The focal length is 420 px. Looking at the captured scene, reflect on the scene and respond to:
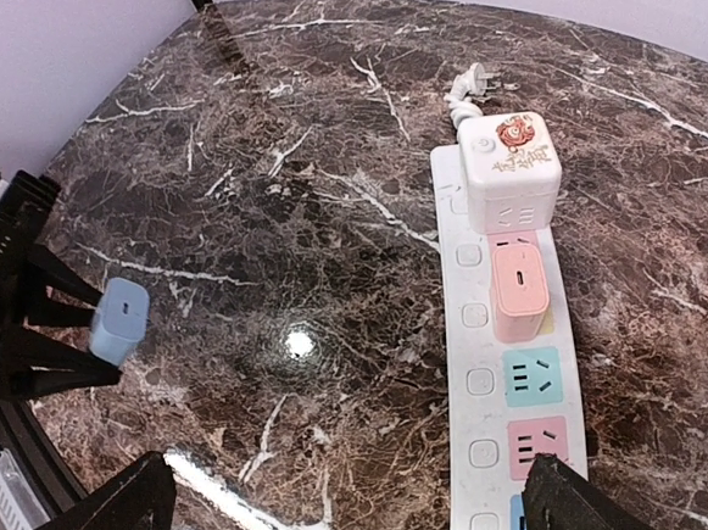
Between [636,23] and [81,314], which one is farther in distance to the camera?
[636,23]

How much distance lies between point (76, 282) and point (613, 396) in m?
0.349

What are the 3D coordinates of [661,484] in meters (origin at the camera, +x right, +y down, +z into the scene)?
(0.194, 0.137, 0.188)

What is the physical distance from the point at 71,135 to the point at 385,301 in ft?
2.107

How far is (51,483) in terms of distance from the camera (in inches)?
11.27

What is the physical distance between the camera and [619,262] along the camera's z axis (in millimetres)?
266

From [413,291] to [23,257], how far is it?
245mm

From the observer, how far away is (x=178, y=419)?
0.959 feet

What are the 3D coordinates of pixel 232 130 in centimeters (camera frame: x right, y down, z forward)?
(-13.8, -15.3, 44.7)

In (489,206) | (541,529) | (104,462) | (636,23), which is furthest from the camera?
(636,23)

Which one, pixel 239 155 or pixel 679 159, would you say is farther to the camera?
pixel 239 155

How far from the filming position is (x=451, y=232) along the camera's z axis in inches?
10.97

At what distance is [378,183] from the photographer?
354mm

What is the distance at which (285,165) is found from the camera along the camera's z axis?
39.5 centimetres

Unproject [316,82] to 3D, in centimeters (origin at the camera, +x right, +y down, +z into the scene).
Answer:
(-4.3, -21.2, 45.2)

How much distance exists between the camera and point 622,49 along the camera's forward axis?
373mm

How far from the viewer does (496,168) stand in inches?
8.81

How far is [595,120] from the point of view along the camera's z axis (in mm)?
332

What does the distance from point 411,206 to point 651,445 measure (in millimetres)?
253

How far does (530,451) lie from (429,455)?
6.6cm

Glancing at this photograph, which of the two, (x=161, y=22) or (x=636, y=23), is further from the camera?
(x=161, y=22)

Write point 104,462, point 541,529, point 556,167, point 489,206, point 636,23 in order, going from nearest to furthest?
1. point 541,529
2. point 556,167
3. point 489,206
4. point 104,462
5. point 636,23

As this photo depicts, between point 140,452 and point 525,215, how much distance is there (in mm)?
337
